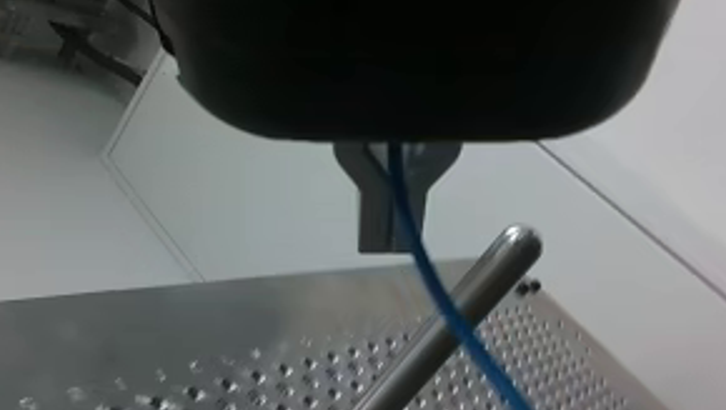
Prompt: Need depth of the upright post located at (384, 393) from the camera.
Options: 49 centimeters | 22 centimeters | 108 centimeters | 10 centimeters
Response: 22 centimeters

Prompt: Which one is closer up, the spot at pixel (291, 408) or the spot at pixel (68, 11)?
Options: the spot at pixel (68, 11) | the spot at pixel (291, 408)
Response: the spot at pixel (291, 408)

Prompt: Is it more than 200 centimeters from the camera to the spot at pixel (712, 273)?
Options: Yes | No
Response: No

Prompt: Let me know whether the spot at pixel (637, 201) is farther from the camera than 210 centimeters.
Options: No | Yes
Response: No

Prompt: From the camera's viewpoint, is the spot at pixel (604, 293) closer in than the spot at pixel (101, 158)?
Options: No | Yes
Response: Yes

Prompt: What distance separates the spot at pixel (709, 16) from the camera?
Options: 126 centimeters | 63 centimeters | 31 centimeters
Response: 126 centimeters

